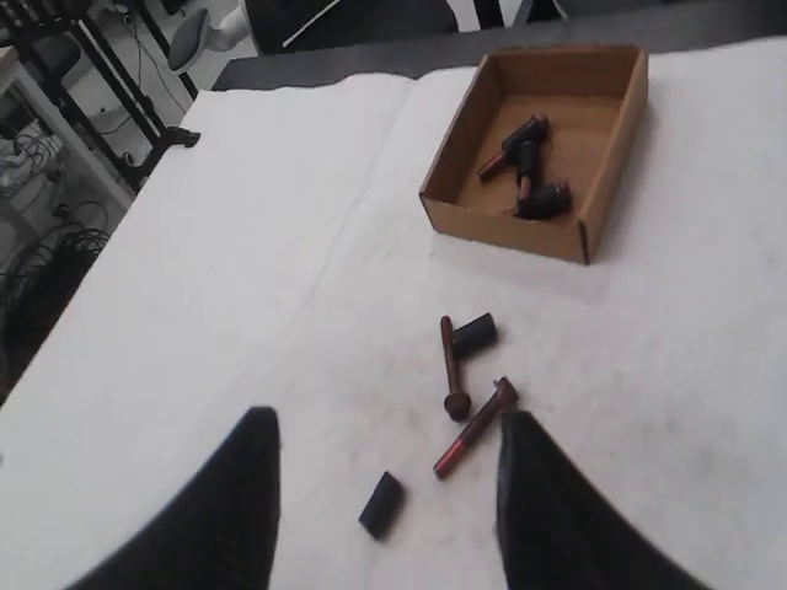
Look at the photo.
Operator: need width of the lone sleeve
Robot: 1.9cm
